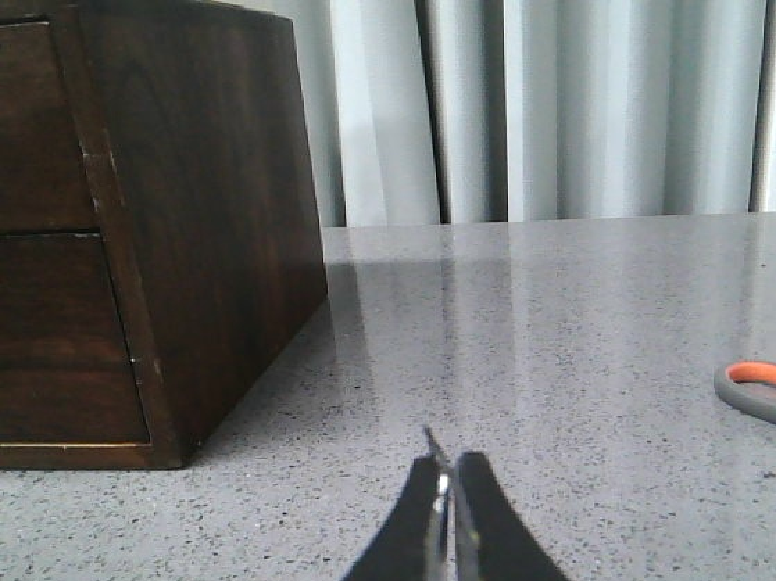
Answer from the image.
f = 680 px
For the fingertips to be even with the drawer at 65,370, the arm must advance 0.177m.
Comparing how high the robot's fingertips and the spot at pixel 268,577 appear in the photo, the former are higher.
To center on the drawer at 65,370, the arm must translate left.
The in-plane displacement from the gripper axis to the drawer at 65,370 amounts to 0.166m to the left and 0.056m down.
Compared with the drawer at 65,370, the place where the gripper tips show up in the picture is lower.
